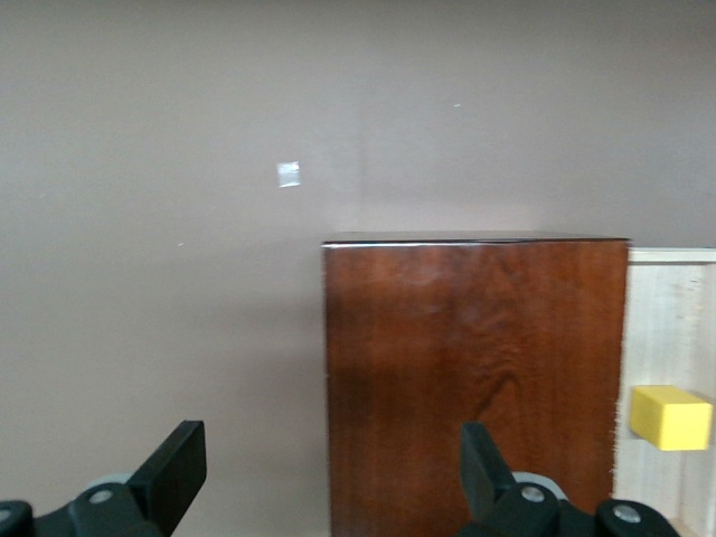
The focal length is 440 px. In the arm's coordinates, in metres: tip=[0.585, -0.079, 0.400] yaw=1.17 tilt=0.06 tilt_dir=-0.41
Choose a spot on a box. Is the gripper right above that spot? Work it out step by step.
Box: at (476, 382)
Where the gripper would land: (349, 312)
Offset right in the image ≈ 0.107 m
Offset up in the image ≈ -0.065 m
Image right, in the arm's axes = (cos(yaw), sin(yaw)) = (cos(1.17), sin(1.17)) = (0.390, 0.921)
Image up, in the arm's axes = (-sin(yaw), cos(yaw)) = (-0.921, 0.390)
Move = offset right · image right + offset up · image up = 0.107 · (0.390, 0.921) + (-0.065) · (-0.921, 0.390) = (0.102, 0.073) m
New position = tip + move = (0.585, -0.079) + (0.102, 0.073) = (0.687, -0.006) m
Length of the move = √(0.102² + 0.073²) = 0.125 m
Lined up (within 0.02 m)? 0.125 ≥ 0.02, so no
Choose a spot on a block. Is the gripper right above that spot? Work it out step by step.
Block: at (670, 417)
Where the gripper would land: (349, 312)
Offset right in the image ≈ 0.312 m
Offset up in the image ≈ -0.126 m
Image right, in the arm's axes = (cos(yaw), sin(yaw)) = (cos(1.17), sin(1.17)) = (0.390, 0.921)
Image up, in the arm's axes = (-sin(yaw), cos(yaw)) = (-0.921, 0.390)
Move = offset right · image right + offset up · image up = 0.312 · (0.390, 0.921) + (-0.126) · (-0.921, 0.390) = (0.238, 0.238) m
New position = tip + move = (0.585, -0.079) + (0.238, 0.238) = (0.823, 0.159) m
Length of the move = √(0.238² + 0.238²) = 0.337 m
Lined up (within 0.02 m)? 0.337 ≥ 0.02, so no
